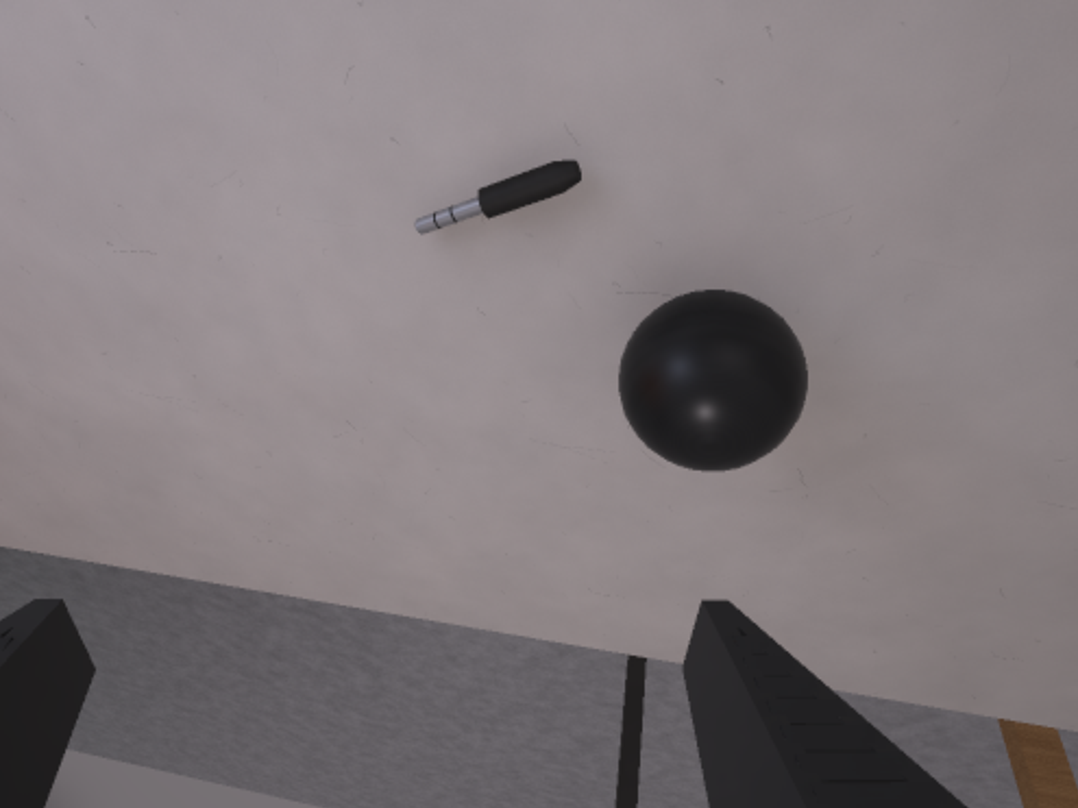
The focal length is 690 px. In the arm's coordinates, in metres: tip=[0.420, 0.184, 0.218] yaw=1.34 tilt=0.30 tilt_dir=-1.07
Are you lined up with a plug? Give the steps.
Plug: pixel (508, 194)
Going straight down, the gripper lands at: (557, 147)
Error right in the picture ≈ -0.015 m
Error up in the picture ≈ -0.014 m
Picture right, in the arm's axes = (cos(yaw), sin(yaw)) = (cos(1.34), sin(1.34)) = (0.229, 0.973)
Picture up, in the arm's axes = (-sin(yaw), cos(yaw)) = (-0.973, 0.229)
Move = error right × picture right + error up × picture up = -0.015 × (0.229, 0.973) + (-0.014) × (-0.973, 0.229) = (0.010, -0.018) m
New position = tip + move = (0.420, 0.184) + (0.010, -0.018) = (0.430, 0.166) m
Length of the move = √(0.010² + (-0.018)²) = 0.021 m
Lined up (within 0.02 m)? 0.021 ≥ 0.02, so no
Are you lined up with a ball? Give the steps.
Ball: pixel (713, 380)
Going straight down, the gripper lands at: (557, 147)
Error right in the picture ≈ 0.063 m
Error up in the picture ≈ -0.043 m
Picture right, in the arm's axes = (cos(yaw), sin(yaw)) = (cos(1.34), sin(1.34)) = (0.229, 0.973)
Picture up, in the arm's axes = (-sin(yaw), cos(yaw)) = (-0.973, 0.229)
Move = error right × picture right + error up × picture up = 0.063 × (0.229, 0.973) + (-0.043) × (-0.973, 0.229) = (0.056, 0.051) m
New position = tip + move = (0.420, 0.184) + (0.056, 0.051) = (0.476, 0.235) m
Length of the move = √(0.056² + 0.051²) = 0.076 m
Lined up (within 0.02 m)? 0.076 ≥ 0.02, so no
